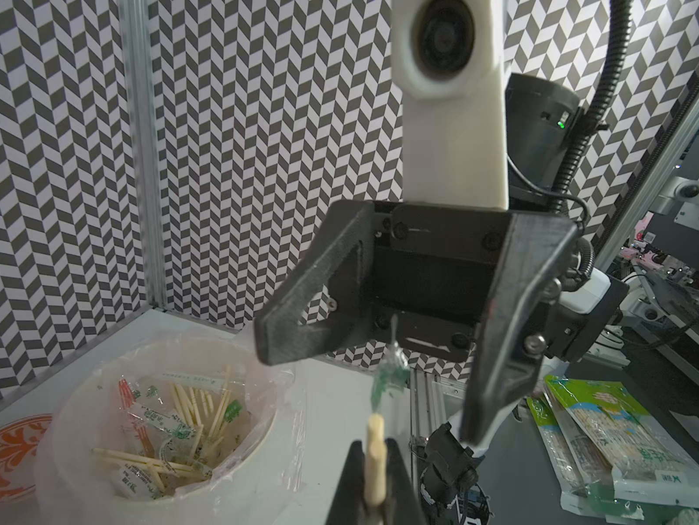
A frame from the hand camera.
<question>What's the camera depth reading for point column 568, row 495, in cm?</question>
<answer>Close to 52.7cm.</answer>
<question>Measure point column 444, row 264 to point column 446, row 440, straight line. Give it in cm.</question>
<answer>It's about 42.5cm.</answer>
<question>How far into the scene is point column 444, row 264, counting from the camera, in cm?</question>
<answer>The camera is 14.0cm from point column 444, row 264.</answer>
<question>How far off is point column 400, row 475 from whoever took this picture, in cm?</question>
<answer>Roughly 6.6cm from the viewpoint.</answer>
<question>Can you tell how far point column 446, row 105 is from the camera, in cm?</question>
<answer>Close to 12.3cm.</answer>
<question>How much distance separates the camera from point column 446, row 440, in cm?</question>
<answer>45.1cm or so.</answer>
